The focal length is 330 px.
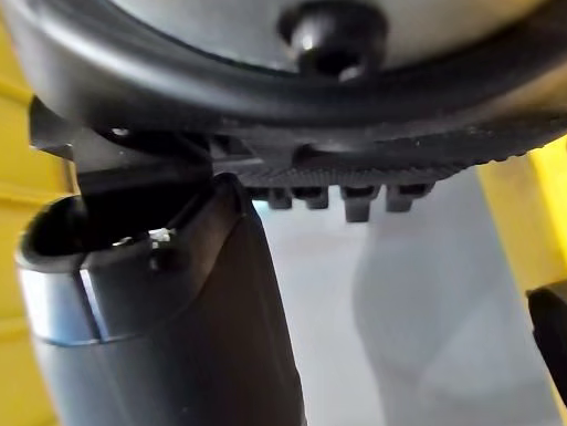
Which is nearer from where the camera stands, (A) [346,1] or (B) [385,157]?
(A) [346,1]

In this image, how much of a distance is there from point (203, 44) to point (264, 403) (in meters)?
0.063

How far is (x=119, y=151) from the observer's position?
0.060 metres

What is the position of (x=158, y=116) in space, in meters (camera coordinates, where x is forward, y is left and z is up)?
(0.055, 0.019, 0.015)

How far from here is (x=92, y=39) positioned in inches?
1.99

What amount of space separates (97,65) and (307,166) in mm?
38

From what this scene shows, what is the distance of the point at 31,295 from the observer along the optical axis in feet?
0.160

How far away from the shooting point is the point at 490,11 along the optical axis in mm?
44

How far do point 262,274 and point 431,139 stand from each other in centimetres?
4.1

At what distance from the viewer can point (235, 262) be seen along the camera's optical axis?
6.1 centimetres

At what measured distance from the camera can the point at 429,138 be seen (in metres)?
0.060

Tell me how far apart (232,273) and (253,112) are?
0.091ft

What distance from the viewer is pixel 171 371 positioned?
5.1 cm

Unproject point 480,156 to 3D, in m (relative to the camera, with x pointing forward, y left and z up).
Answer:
(0.062, -0.037, 0.011)

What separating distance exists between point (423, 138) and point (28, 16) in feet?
0.203

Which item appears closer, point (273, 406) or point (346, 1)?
point (346, 1)

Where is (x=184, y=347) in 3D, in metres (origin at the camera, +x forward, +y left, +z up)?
(0.052, 0.015, -0.021)

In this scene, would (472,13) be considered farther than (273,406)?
No

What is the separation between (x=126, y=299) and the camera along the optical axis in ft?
0.160

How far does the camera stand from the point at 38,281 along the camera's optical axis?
4.8 centimetres

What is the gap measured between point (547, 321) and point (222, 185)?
0.266 feet
